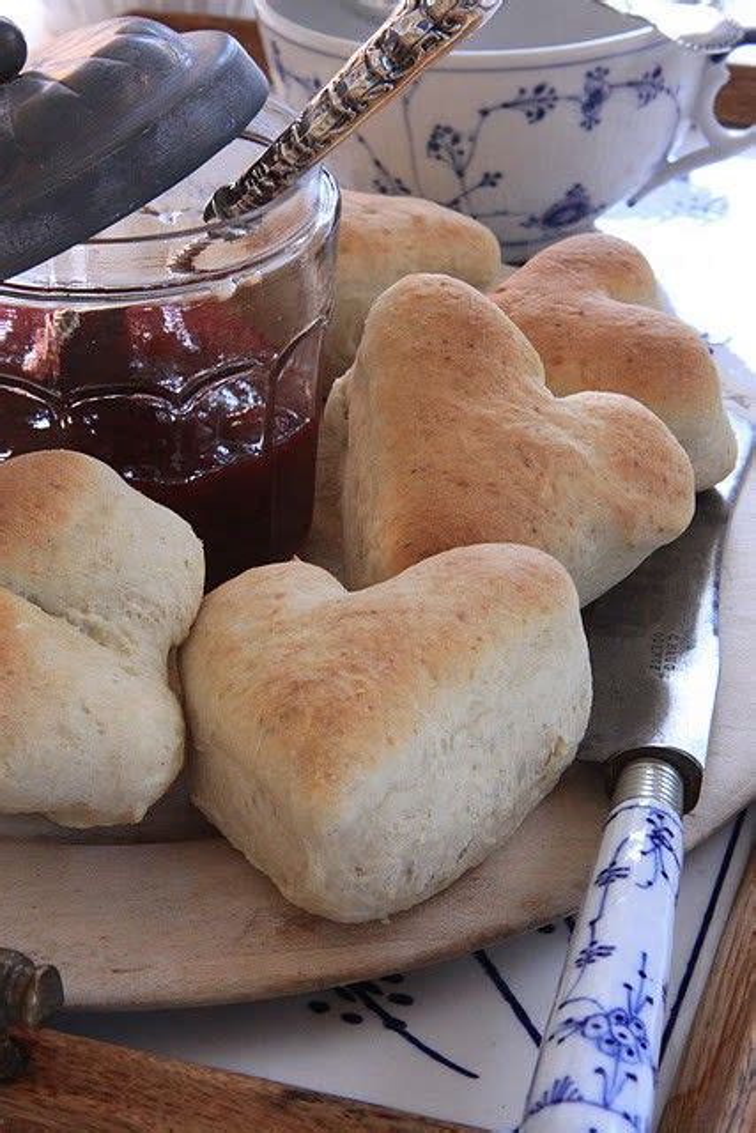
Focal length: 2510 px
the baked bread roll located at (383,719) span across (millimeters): 75
